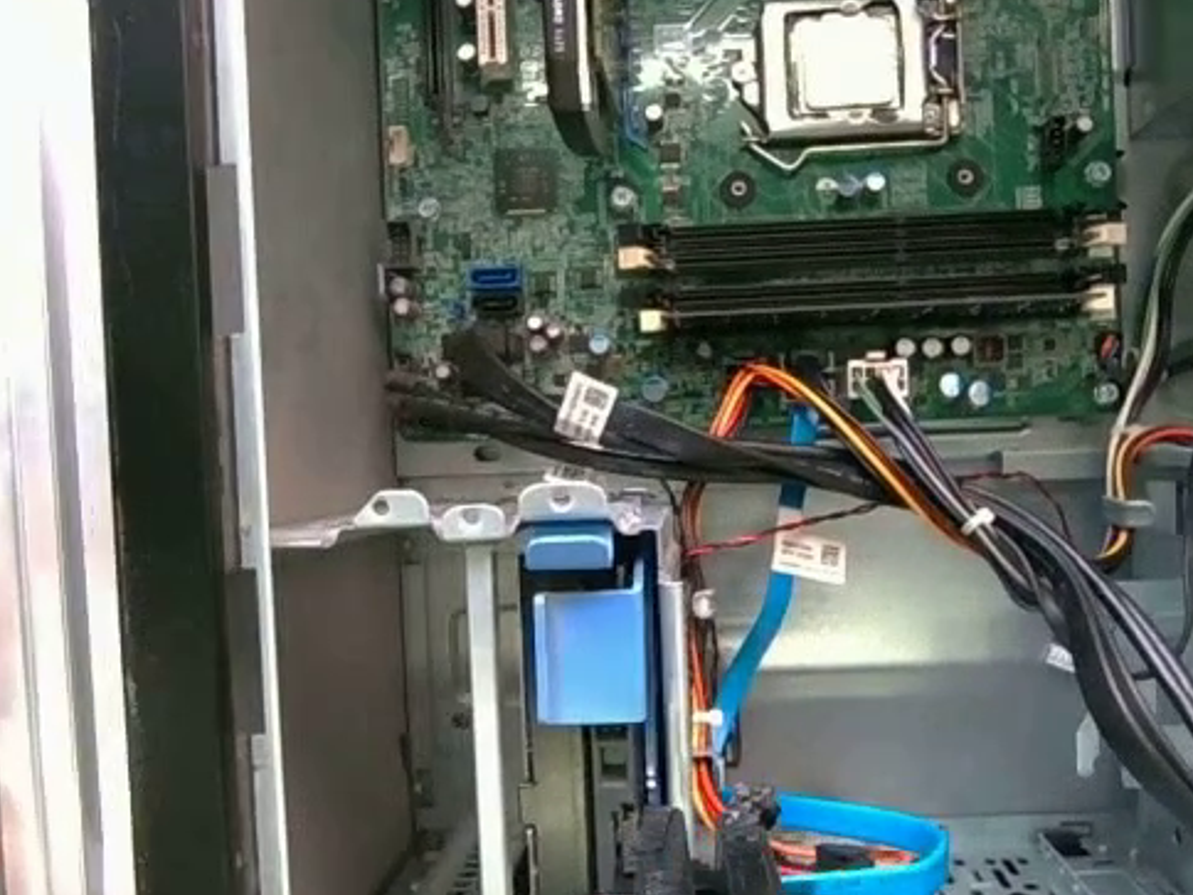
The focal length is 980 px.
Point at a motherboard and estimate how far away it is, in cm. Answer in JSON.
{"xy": [841, 139], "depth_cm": 32.5}
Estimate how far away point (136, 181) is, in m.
0.177
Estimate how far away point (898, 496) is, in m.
0.275
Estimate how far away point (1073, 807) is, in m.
0.345
